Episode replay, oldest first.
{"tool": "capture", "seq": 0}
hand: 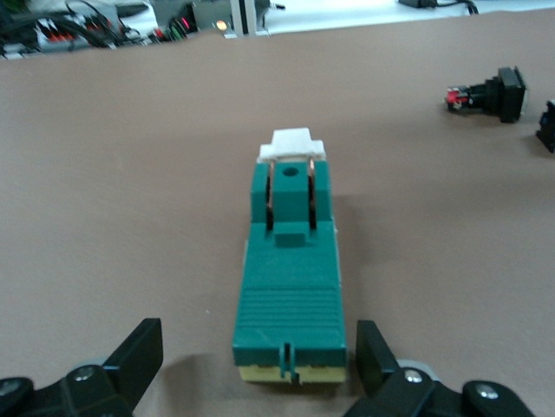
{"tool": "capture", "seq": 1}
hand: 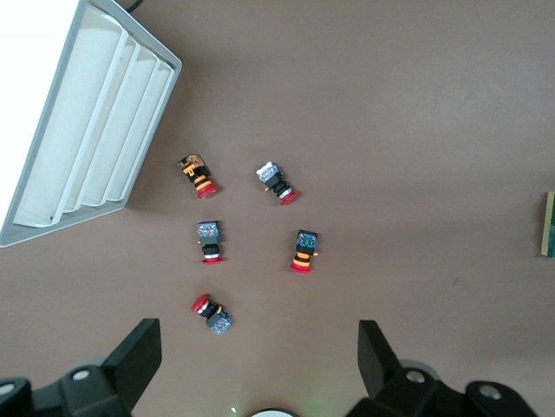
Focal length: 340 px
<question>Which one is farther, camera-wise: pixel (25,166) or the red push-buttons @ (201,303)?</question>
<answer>the red push-buttons @ (201,303)</answer>
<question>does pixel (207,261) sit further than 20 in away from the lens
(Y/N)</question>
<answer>Y</answer>
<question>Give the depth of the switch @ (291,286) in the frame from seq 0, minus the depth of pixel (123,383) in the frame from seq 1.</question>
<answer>1.1 in</answer>
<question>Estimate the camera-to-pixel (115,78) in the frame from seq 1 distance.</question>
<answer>16.8 in</answer>
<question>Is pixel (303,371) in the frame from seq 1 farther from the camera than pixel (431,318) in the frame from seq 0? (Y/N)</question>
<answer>Y</answer>
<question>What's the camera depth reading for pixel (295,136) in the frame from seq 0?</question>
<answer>8.2 in</answer>
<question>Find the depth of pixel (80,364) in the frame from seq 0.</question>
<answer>6.2 in</answer>
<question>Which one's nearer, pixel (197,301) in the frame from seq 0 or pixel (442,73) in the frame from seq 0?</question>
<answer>pixel (197,301) in the frame from seq 0</answer>
